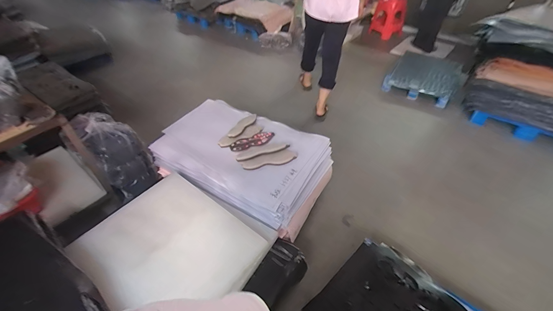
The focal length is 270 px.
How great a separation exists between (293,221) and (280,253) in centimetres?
19.7

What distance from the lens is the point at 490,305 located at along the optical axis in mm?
1614

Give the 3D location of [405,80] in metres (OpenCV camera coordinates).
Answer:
(1.231, -0.716, 2.605)

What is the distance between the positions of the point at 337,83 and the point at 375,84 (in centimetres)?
62.9

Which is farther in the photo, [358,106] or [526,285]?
[358,106]

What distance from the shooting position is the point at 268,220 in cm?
128.9

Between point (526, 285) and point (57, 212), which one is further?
point (526, 285)

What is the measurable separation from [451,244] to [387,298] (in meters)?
1.048

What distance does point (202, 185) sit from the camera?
1429mm

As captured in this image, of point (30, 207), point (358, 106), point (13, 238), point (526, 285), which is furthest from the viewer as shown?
point (358, 106)

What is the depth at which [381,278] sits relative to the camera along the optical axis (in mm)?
1225

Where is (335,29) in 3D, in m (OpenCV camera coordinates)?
(0.442, -0.949, 2.054)

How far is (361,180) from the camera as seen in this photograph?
2.283 m

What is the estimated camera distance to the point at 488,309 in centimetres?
161.1

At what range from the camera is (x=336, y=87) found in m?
2.273

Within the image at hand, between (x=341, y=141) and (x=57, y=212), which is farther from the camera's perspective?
(x=341, y=141)

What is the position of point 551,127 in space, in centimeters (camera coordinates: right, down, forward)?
(197.0, -20.2, 195.3)

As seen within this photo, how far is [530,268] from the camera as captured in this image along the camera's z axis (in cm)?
160.6

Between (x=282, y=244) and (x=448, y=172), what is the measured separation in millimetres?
1490

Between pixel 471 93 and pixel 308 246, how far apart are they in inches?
74.79

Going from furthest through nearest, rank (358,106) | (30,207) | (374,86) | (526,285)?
(374,86)
(358,106)
(526,285)
(30,207)

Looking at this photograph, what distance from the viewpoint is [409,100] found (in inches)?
101.54

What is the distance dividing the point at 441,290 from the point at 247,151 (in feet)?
3.626
